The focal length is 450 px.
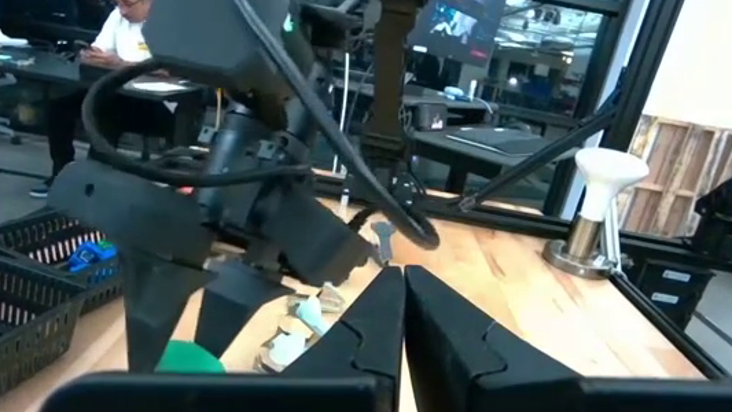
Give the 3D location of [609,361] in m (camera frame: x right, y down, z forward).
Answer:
(0.245, 0.157, 0.449)

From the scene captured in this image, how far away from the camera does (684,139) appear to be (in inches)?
127.01

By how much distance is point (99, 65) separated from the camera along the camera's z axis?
194.8cm

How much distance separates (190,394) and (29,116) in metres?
4.17

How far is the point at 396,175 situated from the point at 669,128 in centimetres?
330.0

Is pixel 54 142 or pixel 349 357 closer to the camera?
pixel 349 357

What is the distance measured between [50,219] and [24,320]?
0.12m

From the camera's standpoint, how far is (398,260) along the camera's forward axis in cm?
58.5

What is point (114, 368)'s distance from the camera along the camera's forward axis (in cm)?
31.7

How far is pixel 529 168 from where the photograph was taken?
76.2 cm

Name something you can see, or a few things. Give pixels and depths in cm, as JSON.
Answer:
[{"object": "person", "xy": [122, 18], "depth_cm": 223.5}]

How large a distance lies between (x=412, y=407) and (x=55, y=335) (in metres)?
0.26

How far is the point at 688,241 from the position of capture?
82.3 cm

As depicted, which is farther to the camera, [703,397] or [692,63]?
[692,63]

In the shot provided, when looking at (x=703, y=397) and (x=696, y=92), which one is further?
(x=696, y=92)

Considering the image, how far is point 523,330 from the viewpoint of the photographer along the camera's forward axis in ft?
1.56

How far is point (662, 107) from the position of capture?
3.15 metres

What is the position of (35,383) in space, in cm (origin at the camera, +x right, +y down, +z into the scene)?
(-22.2, 11.9, 29.1)
